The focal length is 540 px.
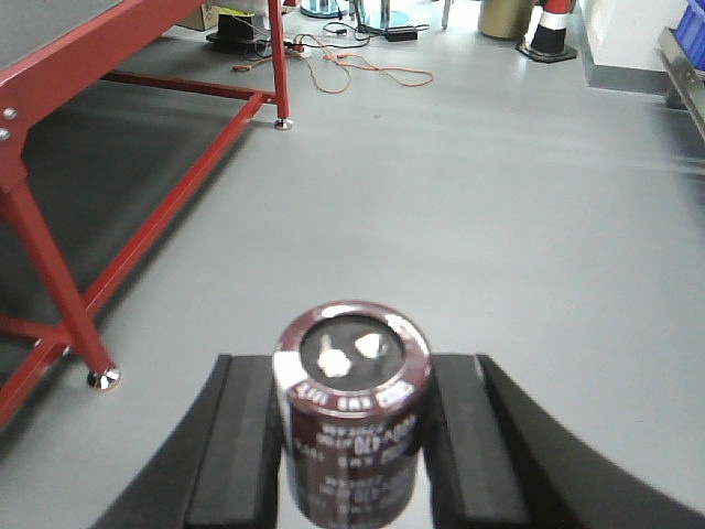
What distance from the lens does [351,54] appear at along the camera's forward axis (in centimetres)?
282.2

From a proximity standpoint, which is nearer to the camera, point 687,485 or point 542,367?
point 687,485

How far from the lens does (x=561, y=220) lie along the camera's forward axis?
184.3cm

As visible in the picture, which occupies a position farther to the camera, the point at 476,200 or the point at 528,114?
the point at 528,114

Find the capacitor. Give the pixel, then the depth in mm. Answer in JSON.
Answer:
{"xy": [353, 380], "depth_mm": 111}

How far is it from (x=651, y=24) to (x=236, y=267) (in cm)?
202.2

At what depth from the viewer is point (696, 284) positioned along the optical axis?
64.28 inches

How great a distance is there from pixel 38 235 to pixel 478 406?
1087 mm

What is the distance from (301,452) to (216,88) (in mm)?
2312

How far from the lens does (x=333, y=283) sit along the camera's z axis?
1609 millimetres

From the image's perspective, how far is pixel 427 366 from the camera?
0.384 ft

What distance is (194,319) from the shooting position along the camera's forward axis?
4.939 feet

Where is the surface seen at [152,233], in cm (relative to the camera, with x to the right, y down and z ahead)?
(-58.8, -3.9, 161.2)

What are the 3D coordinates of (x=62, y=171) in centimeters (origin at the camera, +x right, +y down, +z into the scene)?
(-106.0, -27.5, 201.1)

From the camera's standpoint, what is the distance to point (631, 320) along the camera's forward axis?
152.7 cm

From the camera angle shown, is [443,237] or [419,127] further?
[419,127]

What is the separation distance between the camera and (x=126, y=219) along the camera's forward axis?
1.823 meters

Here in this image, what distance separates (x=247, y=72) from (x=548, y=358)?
1945mm
